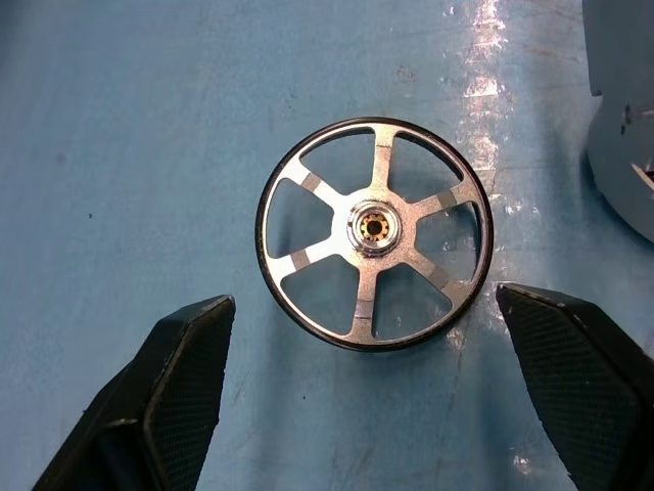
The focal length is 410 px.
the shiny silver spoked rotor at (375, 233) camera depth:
0.14m.
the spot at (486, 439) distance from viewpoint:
0.14m.
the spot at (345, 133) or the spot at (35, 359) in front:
The spot at (345, 133).
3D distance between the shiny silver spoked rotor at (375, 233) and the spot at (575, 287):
0.08m.
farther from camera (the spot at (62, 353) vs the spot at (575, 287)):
The spot at (62, 353).
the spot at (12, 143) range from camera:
0.27m.
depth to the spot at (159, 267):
0.21m.
